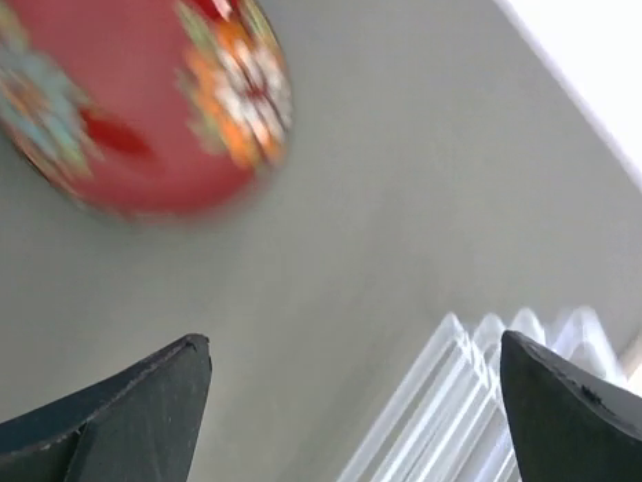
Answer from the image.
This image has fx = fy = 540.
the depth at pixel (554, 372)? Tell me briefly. Estimated at 106 mm.
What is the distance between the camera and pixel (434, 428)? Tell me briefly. Roughly 418 mm.
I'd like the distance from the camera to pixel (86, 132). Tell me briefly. It's 280 mm away.
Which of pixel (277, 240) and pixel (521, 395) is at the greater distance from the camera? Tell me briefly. The more distant is pixel (277, 240).
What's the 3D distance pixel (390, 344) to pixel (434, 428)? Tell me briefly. Around 86 mm, point to point.
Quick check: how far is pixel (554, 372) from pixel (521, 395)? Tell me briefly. Roughly 19 mm.
